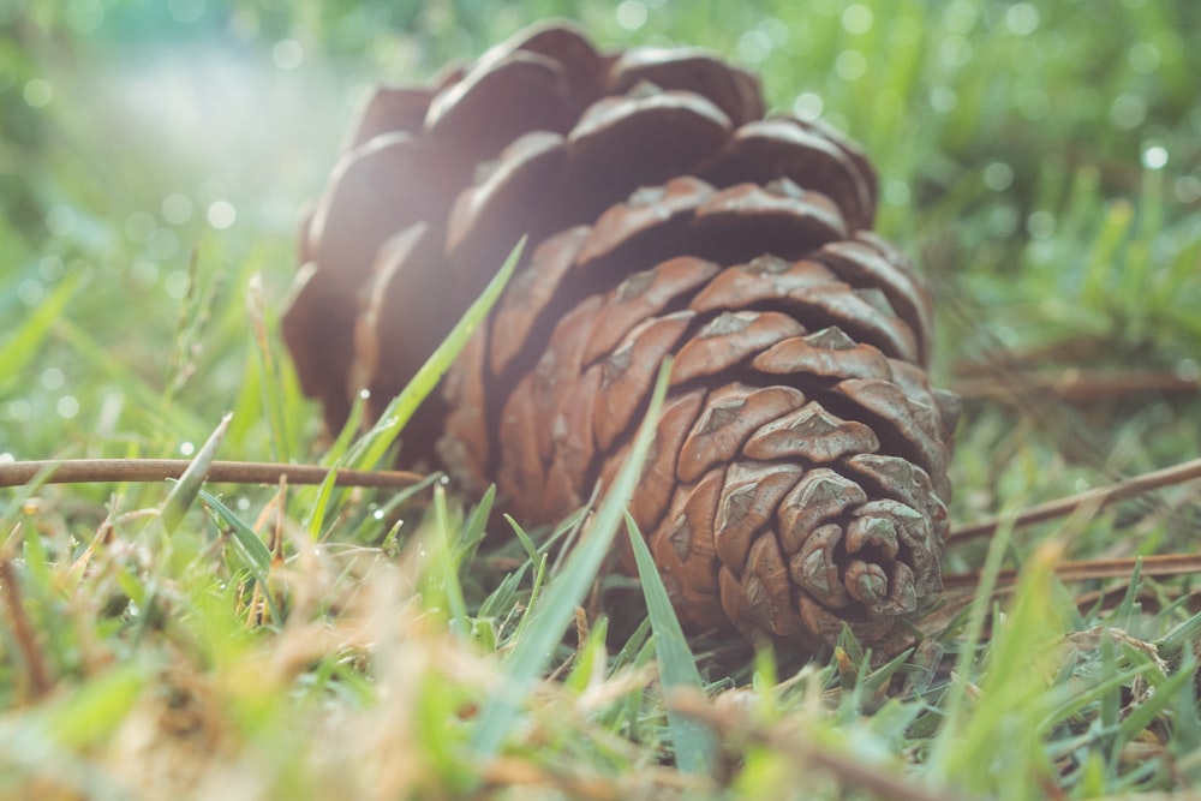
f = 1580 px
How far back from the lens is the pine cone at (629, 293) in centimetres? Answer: 18.9
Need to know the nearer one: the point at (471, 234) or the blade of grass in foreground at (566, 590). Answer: blade of grass in foreground at (566, 590)
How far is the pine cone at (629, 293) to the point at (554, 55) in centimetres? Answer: 4.6
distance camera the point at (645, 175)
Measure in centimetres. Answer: 20.3
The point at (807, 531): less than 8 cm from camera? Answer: Nope
